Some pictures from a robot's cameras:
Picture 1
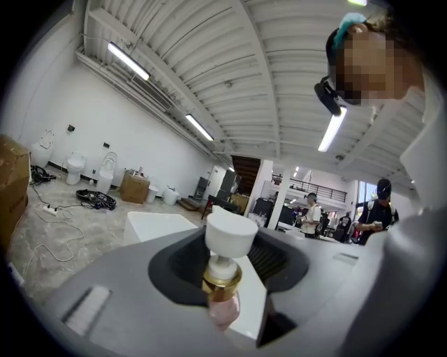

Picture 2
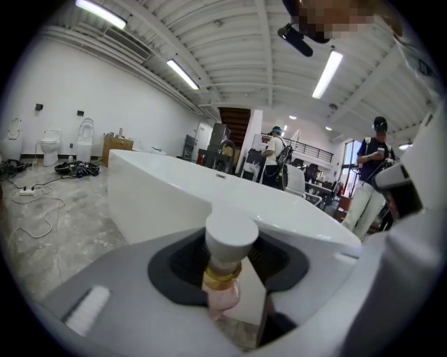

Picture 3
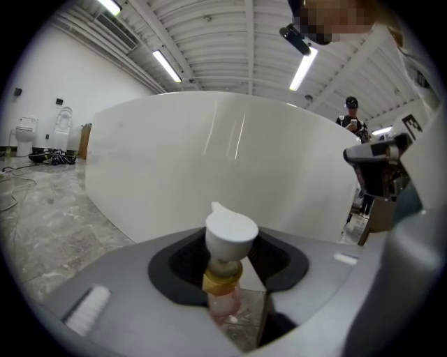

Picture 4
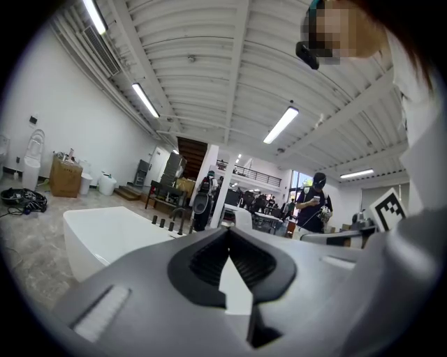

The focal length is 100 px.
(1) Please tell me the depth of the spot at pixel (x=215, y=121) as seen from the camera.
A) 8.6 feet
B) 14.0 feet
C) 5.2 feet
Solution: A)
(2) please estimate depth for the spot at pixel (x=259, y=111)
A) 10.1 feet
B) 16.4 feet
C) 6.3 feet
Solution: C)
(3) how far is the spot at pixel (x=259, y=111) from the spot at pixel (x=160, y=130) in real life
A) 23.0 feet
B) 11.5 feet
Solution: B)
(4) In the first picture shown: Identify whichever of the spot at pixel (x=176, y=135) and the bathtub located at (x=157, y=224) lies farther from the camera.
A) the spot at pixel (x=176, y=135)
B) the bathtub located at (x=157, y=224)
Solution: A)
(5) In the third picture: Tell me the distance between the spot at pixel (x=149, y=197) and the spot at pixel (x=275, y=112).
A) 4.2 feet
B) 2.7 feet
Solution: B)
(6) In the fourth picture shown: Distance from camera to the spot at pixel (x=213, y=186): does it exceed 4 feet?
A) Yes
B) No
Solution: A)
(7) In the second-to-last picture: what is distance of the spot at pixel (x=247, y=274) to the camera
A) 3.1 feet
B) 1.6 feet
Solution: B)
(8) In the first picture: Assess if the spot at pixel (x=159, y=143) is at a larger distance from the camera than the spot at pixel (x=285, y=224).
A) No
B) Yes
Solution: B)
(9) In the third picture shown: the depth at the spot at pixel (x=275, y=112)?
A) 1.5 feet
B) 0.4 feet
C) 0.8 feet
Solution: A)
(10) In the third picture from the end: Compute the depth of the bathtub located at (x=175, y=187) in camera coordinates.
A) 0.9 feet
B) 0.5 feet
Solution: A)
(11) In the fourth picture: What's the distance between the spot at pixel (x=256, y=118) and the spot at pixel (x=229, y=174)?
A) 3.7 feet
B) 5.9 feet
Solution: B)
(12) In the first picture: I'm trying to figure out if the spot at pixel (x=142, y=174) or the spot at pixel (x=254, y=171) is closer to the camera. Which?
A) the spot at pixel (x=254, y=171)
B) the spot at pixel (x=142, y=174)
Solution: B)
